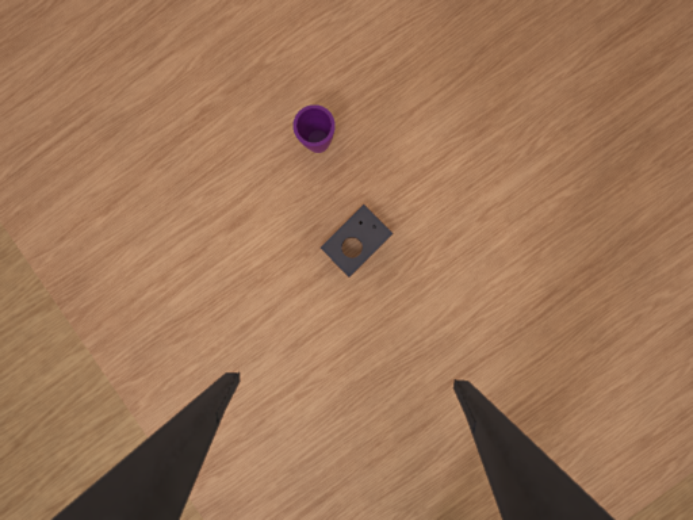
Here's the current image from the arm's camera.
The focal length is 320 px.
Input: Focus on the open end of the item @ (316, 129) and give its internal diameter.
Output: 3.7 centimetres
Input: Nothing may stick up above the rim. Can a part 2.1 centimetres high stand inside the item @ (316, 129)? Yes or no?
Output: Yes
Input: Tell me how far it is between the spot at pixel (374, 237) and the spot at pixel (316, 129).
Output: 14.6 centimetres
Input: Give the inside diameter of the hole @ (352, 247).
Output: 2.4 centimetres
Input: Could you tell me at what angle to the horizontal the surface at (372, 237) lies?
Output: 0°
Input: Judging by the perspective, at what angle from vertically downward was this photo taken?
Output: 2°
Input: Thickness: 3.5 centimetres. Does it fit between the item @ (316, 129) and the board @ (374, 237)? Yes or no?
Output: Yes
